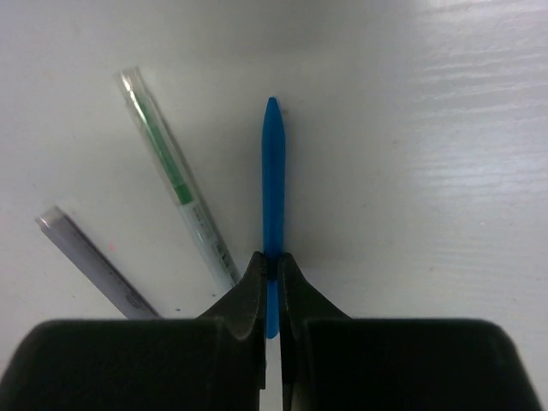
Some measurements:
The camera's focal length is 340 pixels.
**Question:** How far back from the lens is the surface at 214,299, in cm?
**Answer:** ~17.1 centimeters.

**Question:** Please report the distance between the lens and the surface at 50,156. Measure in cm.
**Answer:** ~14.7 centimeters.

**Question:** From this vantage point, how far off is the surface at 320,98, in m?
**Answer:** ~0.111 meters.

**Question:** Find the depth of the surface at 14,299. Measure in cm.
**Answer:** ~21.2 centimeters.

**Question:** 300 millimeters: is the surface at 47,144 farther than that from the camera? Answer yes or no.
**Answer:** No.

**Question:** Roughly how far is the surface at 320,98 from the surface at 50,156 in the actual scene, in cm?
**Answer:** ~12.1 centimeters.

